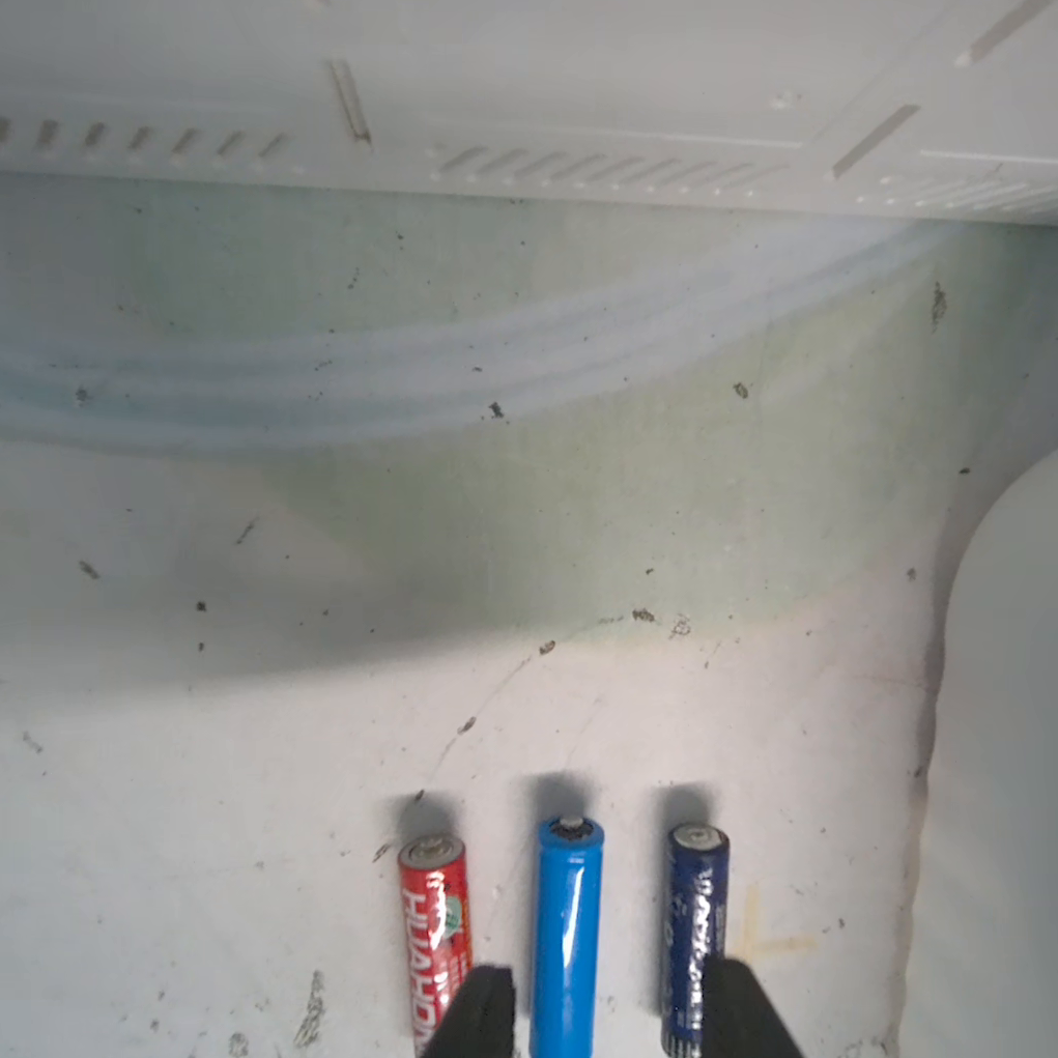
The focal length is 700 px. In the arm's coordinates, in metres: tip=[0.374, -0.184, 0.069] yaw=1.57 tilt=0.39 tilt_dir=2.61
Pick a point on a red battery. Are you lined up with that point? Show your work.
Red battery: pixel (433, 935)
Going straight down, the gripper lands at: (557, 785)
Offset right in the picture ≈ -0.026 m
Offset up in the picture ≈ -0.022 m
Picture right, in the arm's axes = (cos(yaw), sin(yaw)) = (cos(1.57), sin(1.57)) = (0.001, 1.000)
Picture up, in the arm's axes = (-sin(yaw), cos(yaw)) = (-1.000, 0.001)
Move = offset right * picture right + offset up * picture up = -0.026 * (0.001, 1.000) + (-0.022) * (-1.000, 0.001) = (0.022, -0.026) m
New position = tip + move = (0.374, -0.184) + (0.022, -0.026) = (0.396, -0.210) m
Distance to move = sqrt(0.022^2 + (-0.026)^2) = 0.034 m
Lined up (within 0.02 m)? 0.034 >= 0.02, so no
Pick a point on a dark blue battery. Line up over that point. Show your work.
Dark blue battery: pixel (697, 935)
Going straight down, the gripper lands at: (557, 785)
Offset right in the picture ≈ 0.028 m
Offset up in the picture ≈ -0.029 m
Picture right, in the arm's axes = (cos(yaw), sin(yaw)) = (cos(1.57), sin(1.57)) = (0.001, 1.000)
Picture up, in the arm's axes = (-sin(yaw), cos(yaw)) = (-1.000, 0.001)
Move = offset right * picture right + offset up * picture up = 0.028 * (0.001, 1.000) + (-0.029) * (-1.000, 0.001) = (0.029, 0.028) m
New position = tip + move = (0.374, -0.184) + (0.029, 0.028) = (0.403, -0.156) m
Distance to move = sqrt(0.029^2 + 0.028^2) = 0.040 m
Lined up to begin with (within 0.02 m)? 0.040 >= 0.02, so no
